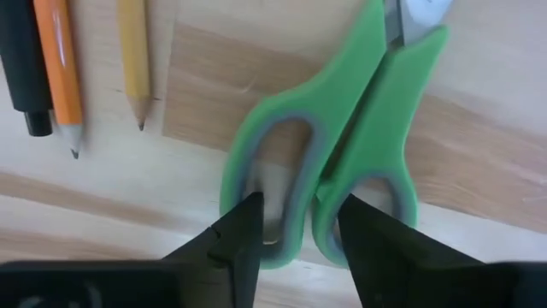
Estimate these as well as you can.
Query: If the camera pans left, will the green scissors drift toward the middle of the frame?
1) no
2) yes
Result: 1
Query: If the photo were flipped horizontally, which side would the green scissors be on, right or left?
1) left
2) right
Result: 1
